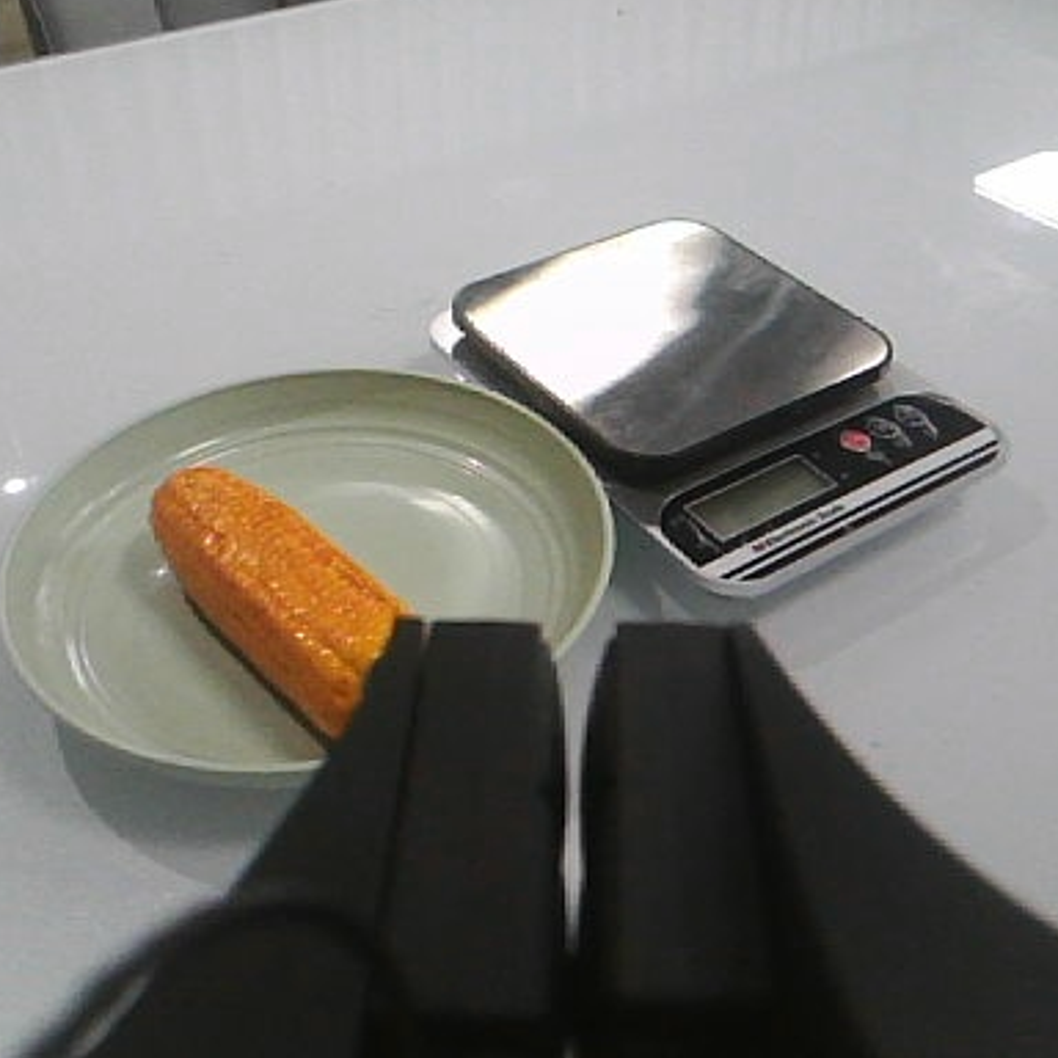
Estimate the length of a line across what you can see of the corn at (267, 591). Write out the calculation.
Actual size ≈ 4.4 cm
Endpoints: (224, 640), (322, 531)
Apparent size = sqrt((322 - 224)^2 + (640 - 531)^2) = 147 px
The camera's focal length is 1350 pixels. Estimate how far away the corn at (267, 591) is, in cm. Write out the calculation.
Depth = focal length * actual size / apparent size = 1350 * 4.4 / 147 = 40.4 cm
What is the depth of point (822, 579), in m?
0.47
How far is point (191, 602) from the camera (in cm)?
44.9
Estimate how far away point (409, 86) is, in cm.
83.8
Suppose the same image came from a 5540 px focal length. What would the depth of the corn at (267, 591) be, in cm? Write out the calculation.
Depth = focal length * actual size / apparent size = 5540 * 4.4 / 147 = 165.8 cm
